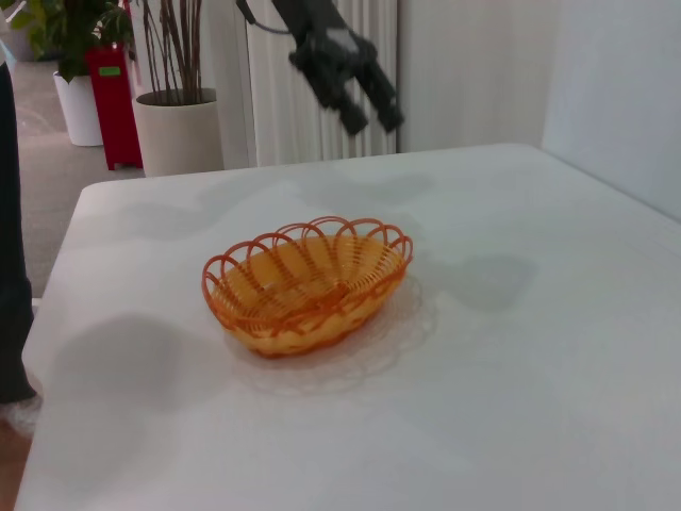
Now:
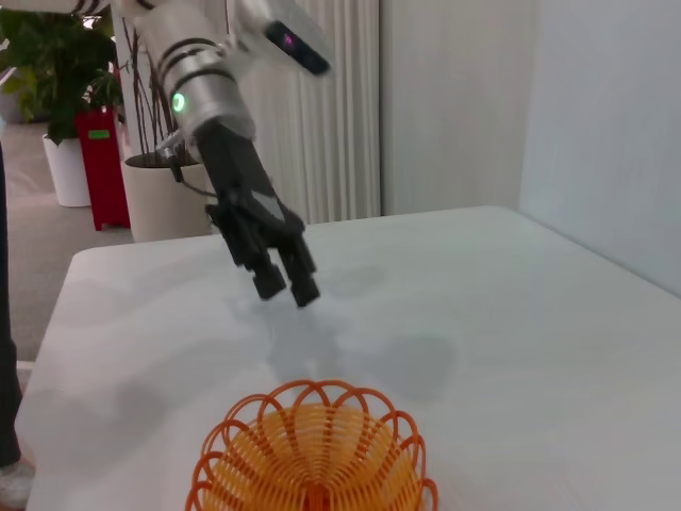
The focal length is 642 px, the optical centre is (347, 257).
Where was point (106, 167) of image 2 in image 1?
[118, 105]
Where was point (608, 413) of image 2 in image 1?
[629, 350]
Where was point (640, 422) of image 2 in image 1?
[662, 359]
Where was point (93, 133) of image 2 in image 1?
[103, 70]
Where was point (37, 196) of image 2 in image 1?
[50, 135]
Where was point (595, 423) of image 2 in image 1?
[616, 359]
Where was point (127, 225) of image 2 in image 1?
[139, 164]
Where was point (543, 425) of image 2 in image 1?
[561, 360]
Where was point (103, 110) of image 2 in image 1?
[114, 46]
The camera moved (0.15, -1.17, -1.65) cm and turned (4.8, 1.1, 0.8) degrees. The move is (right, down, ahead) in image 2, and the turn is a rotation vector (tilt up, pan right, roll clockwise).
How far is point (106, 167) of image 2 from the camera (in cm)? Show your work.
Match in image 1: (118, 105)
Lens distortion: small
With the camera's turn undone = (118, 105) rotated by (-4.8, -1.1, -0.8) degrees = (106, 163)
Parallax in y = 163 − 167 = -4 px, too small to triangulate
Depth by eye ≈ 311.9 cm
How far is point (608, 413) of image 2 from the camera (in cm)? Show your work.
Match in image 1: (629, 350)
Lens distortion: small
With the camera's turn undone = (629, 350) rotated by (-4.8, -1.1, -0.8) degrees = (620, 401)
Parallax in x = 620 − 608 = 12 px
Pixels from centre = 620 − 347 = 273 px
Depth = (focal length × move right − pixels from centre × move ahead) ÷ parallax = (642 × 0.15 − 273 × (-1.65)) ÷ 12 = (96.3 − (-450.45)) ÷ 12 = 546.75 ÷ 12 = 45.6 cm
